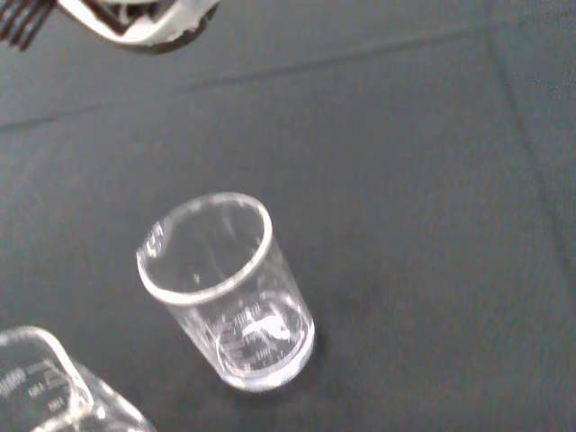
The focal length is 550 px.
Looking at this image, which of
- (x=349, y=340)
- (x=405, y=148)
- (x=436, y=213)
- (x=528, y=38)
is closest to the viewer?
(x=349, y=340)

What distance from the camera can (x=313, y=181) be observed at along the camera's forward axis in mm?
414

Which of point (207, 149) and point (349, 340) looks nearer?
point (349, 340)

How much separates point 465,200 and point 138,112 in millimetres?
344

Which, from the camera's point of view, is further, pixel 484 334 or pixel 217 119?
pixel 217 119

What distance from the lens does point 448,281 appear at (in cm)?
32.2

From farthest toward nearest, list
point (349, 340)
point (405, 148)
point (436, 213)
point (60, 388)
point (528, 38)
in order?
point (528, 38)
point (405, 148)
point (436, 213)
point (349, 340)
point (60, 388)

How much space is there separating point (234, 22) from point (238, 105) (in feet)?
0.57

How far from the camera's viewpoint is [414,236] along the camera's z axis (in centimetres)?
35.2

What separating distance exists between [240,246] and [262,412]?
0.09 meters

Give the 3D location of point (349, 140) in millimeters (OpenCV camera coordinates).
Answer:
(47, -60, 435)

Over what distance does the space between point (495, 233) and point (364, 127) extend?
149 mm

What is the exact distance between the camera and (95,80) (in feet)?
2.07

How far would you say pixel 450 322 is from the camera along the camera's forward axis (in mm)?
303

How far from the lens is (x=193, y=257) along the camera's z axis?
0.966ft

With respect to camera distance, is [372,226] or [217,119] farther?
[217,119]

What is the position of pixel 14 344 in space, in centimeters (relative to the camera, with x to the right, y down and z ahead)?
(-12.8, 5.9, 25.9)

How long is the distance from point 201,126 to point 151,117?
65mm

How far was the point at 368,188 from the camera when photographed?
392 mm

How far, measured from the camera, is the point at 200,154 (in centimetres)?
47.9

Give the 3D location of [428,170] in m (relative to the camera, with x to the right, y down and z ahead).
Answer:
(0.097, -0.033, 0.389)

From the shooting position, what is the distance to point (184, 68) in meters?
0.59

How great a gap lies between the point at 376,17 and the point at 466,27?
0.10 m
